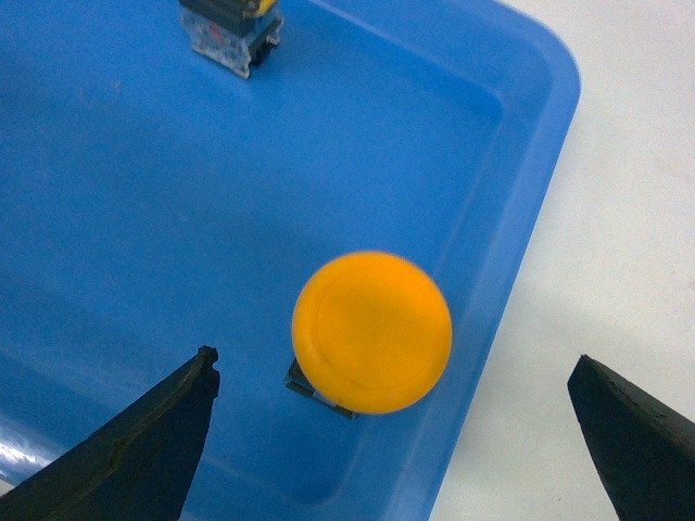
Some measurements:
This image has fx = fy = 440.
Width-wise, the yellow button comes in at 3.8 cm.
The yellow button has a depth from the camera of 10.1 cm.
